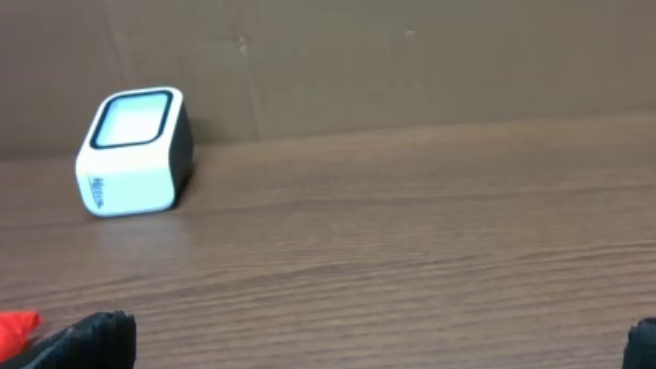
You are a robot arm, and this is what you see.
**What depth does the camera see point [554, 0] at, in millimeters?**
approx. 545 mm

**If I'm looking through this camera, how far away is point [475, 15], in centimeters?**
approx. 56.3 cm

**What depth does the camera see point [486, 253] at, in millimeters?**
approx. 400 mm

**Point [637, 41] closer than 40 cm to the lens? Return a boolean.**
false

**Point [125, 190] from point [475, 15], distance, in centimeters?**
approx. 40.7 cm

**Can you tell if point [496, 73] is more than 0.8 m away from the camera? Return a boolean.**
false

